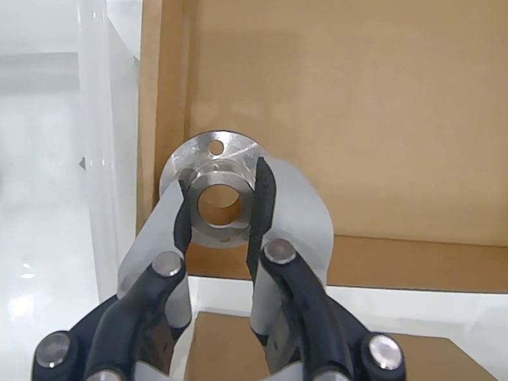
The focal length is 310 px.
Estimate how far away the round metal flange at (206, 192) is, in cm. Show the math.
Physical size ≈ 4.8 cm
Endpoints: (197, 242), (219, 130)
Apparent size = √((219 - 197)² + (242 - 130)²) = 114 px
Distance = focal length × physical size / apparent size = 310 × 4.8 / 114 = 13.1 cm
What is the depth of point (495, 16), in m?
0.196
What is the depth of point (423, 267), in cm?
18.0
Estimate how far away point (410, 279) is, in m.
0.167
